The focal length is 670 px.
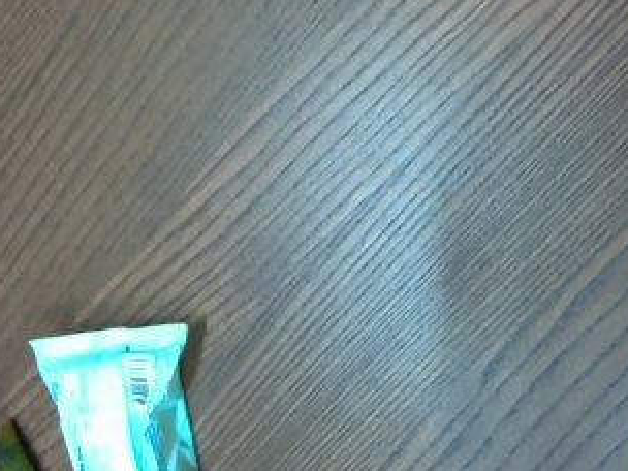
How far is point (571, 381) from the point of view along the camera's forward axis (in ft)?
0.998

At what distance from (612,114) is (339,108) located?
0.124 metres

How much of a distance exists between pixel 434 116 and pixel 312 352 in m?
0.129

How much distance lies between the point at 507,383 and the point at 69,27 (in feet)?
0.969

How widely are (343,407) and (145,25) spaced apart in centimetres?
22.4

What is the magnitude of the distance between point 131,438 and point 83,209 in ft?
0.408

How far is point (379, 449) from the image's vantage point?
33.1cm

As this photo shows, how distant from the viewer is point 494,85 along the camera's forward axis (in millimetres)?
304

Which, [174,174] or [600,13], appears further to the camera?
[174,174]

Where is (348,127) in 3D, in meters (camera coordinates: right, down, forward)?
(0.017, -0.053, 0.325)

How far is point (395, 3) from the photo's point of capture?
0.315 metres

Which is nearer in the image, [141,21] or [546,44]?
[546,44]

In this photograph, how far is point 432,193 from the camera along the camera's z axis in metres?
0.315

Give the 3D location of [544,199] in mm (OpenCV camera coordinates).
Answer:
(104, -17, 302)

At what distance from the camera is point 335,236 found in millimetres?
330

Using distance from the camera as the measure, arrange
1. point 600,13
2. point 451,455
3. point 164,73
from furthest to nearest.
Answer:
point 164,73 → point 451,455 → point 600,13

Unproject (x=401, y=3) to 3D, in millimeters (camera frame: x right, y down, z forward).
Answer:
(42, -112, 314)

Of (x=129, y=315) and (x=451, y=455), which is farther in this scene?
(x=129, y=315)

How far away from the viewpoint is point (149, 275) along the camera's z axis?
360 mm

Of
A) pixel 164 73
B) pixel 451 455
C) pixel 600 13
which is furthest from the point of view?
pixel 164 73

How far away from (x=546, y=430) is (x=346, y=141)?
6.35 inches

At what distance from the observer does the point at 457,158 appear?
31.1cm

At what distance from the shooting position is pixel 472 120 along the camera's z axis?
308mm
